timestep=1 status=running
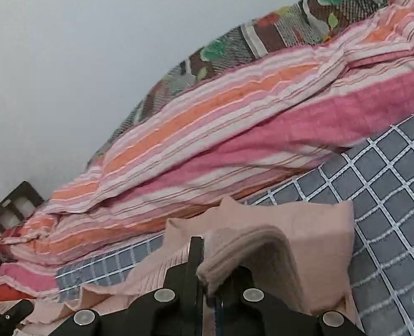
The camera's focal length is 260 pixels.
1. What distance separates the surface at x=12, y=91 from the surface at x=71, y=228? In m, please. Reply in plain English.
0.678 meters or so.
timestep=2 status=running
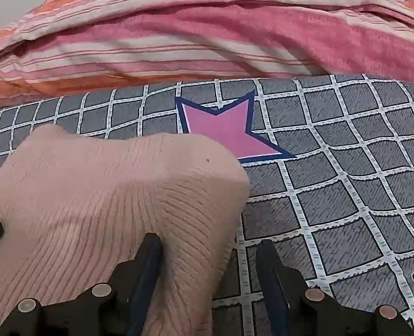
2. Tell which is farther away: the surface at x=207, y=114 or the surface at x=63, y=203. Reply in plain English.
The surface at x=207, y=114 is farther.
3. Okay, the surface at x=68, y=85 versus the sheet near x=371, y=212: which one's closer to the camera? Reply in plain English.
The sheet near x=371, y=212 is closer.
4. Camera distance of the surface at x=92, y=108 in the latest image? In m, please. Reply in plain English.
Looks like 0.289 meters.
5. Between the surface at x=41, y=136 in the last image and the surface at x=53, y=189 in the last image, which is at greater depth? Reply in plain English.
That's the surface at x=41, y=136 in the last image.
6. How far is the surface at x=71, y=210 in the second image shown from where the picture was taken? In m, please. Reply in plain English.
Estimated at 0.132 meters.
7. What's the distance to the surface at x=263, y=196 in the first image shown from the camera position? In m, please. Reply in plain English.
It's roughly 0.383 meters from the lens.
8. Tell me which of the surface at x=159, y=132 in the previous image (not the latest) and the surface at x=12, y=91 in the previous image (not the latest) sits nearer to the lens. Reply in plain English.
The surface at x=159, y=132 in the previous image (not the latest) is closest.
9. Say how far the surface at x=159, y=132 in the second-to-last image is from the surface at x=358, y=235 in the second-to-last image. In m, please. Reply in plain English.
It's about 0.368 meters.
